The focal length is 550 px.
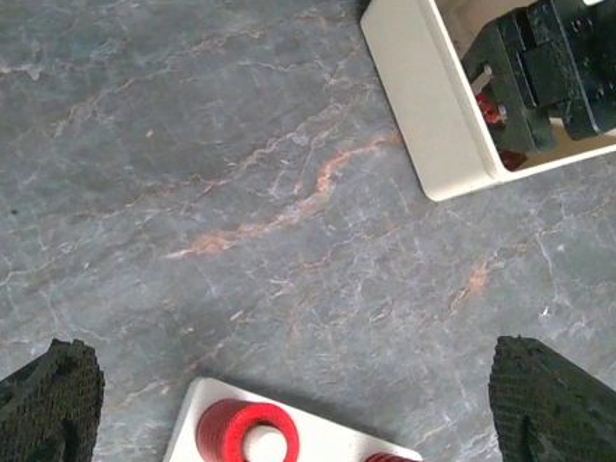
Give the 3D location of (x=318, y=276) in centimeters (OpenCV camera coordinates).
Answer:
(0.6, 2.5, 30.3)

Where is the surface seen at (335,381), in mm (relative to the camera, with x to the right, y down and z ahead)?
(14, 78, 291)

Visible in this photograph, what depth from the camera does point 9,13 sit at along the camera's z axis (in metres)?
0.274

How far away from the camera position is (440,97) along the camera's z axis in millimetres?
301

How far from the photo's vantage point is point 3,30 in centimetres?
27.1

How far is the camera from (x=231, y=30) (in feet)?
1.059

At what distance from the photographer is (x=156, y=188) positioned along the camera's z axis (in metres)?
0.281

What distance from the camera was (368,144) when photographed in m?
0.339

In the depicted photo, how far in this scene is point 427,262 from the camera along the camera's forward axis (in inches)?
13.10

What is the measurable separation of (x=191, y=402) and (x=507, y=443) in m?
0.187

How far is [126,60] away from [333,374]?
7.98 inches

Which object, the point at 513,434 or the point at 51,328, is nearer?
the point at 513,434

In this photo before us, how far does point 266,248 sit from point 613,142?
217mm

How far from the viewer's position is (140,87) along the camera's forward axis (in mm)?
292

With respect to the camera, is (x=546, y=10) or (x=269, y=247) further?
(x=269, y=247)

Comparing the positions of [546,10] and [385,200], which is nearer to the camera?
[546,10]

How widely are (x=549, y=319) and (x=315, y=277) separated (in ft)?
0.539

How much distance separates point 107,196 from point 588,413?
0.247 metres

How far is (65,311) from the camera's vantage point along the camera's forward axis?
0.821 ft

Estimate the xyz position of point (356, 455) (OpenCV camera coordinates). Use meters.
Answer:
(0.023, 0.109, 0.271)

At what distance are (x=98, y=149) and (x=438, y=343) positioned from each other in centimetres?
21.6

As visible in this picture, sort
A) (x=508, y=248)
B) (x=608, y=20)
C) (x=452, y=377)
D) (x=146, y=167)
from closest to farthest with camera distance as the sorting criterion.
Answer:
(x=608, y=20) → (x=146, y=167) → (x=452, y=377) → (x=508, y=248)

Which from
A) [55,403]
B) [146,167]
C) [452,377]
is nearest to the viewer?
[55,403]
